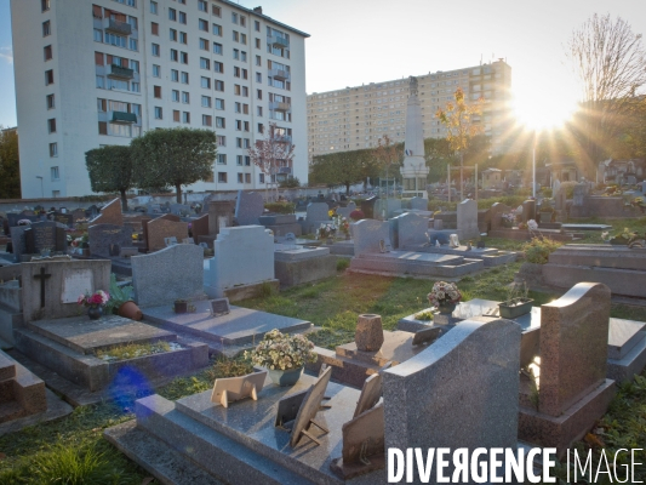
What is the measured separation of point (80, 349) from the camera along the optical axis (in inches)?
231

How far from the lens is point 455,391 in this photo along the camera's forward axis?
9.38 ft

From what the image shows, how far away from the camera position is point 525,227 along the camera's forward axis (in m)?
16.6

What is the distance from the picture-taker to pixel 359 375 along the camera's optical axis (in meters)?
5.27

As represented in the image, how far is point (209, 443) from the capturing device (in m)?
3.73

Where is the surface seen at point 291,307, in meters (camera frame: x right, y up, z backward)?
(-0.56, -1.15, -8.98)

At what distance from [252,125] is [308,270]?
5210 cm

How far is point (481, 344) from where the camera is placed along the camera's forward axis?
9.93 feet

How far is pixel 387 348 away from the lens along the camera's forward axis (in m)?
5.50

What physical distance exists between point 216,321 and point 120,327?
129 centimetres

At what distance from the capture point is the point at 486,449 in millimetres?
3159

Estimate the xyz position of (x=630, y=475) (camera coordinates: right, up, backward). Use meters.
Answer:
(2.25, -1.70, -3.61)

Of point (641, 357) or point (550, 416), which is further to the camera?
point (641, 357)

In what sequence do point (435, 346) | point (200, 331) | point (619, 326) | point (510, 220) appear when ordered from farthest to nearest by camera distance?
point (510, 220) > point (200, 331) > point (619, 326) > point (435, 346)

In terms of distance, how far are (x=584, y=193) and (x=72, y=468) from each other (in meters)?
23.2

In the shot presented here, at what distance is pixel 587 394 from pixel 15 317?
704cm

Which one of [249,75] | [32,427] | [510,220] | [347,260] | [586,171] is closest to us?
[32,427]

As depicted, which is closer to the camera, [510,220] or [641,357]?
[641,357]

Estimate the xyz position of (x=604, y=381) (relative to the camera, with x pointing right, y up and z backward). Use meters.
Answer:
(2.56, -1.26, -4.52)

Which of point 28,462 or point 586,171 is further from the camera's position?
point 586,171

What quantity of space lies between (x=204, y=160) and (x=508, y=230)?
2475 centimetres

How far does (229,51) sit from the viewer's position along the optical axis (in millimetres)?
58288

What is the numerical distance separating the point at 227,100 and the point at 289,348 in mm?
56936
